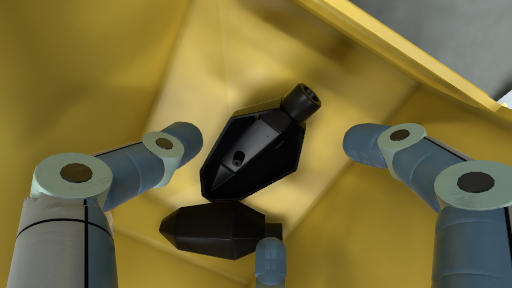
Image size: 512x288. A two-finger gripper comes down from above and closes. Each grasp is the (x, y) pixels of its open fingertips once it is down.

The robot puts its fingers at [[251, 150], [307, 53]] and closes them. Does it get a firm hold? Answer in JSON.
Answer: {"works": false, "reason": "blocked"}

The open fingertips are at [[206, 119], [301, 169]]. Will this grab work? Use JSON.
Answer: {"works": true}

